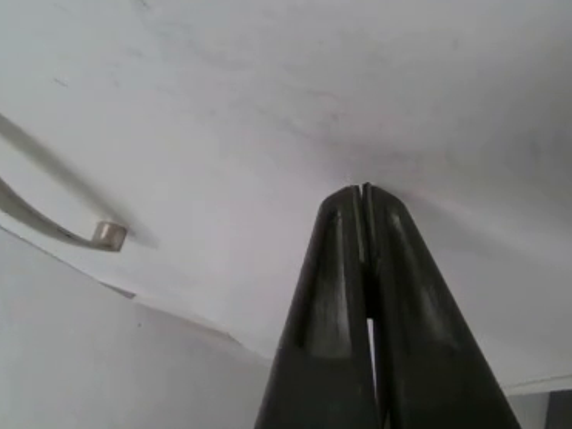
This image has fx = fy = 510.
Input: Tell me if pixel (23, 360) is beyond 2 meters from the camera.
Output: No.
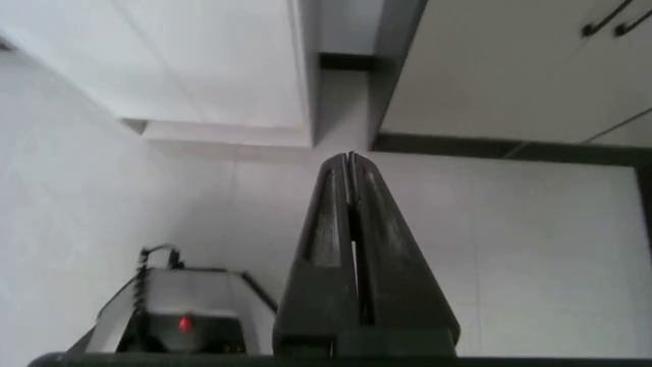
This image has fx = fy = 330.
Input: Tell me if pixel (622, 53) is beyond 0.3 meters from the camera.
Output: Yes.
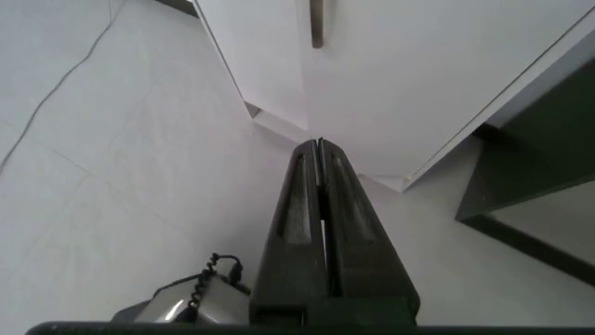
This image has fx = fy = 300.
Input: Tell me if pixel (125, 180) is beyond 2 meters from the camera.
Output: No.
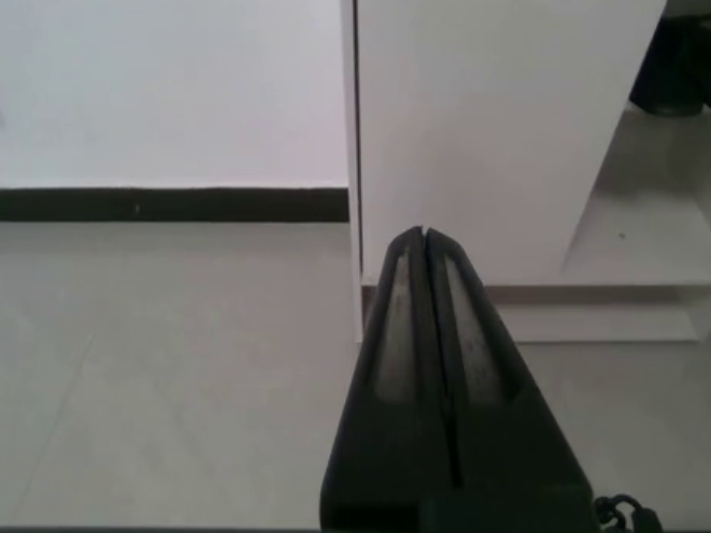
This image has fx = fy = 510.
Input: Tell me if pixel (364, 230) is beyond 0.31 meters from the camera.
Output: Yes.
